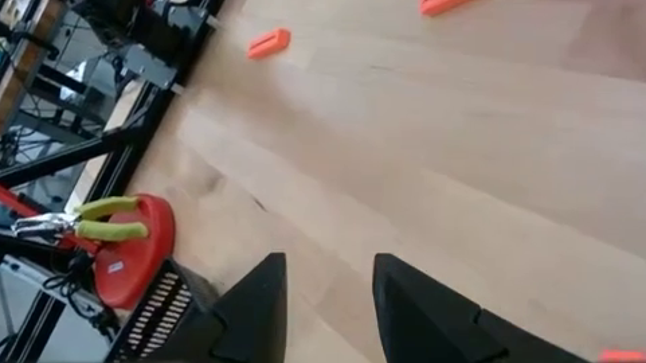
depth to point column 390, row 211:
338 mm
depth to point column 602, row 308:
236 mm
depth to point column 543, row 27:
313 mm
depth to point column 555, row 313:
248 mm
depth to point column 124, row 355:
423 mm
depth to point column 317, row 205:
386 mm
